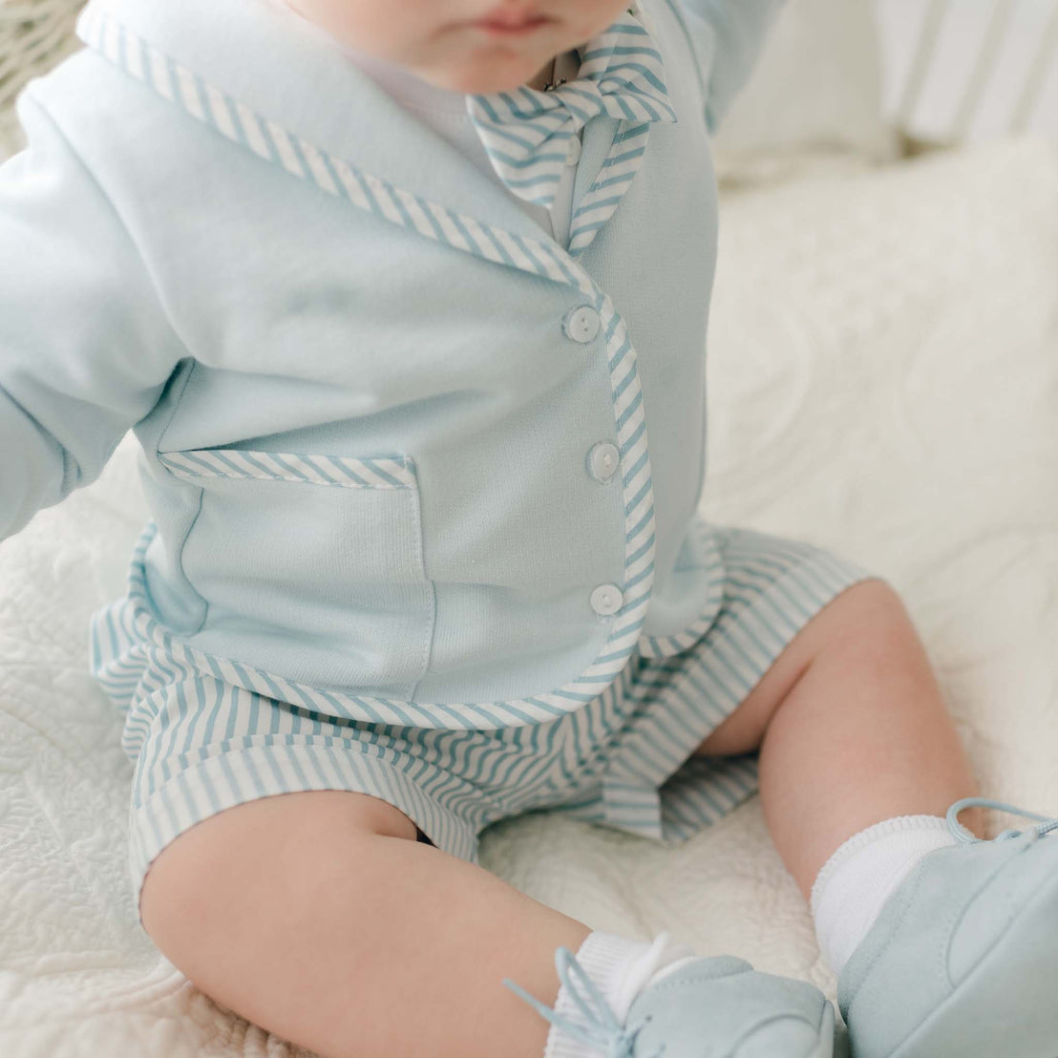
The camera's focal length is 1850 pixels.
Determine whether the jacket pocket @ 311,565 is narrower than 5 cm. No
At what distance from the camera does the jacket pocket @ 311,565 appear? Roughly 56.8 cm from the viewpoint.
Find the distance between the white sock @ 869,879 and the camera. Its depth is about 56.8 cm.
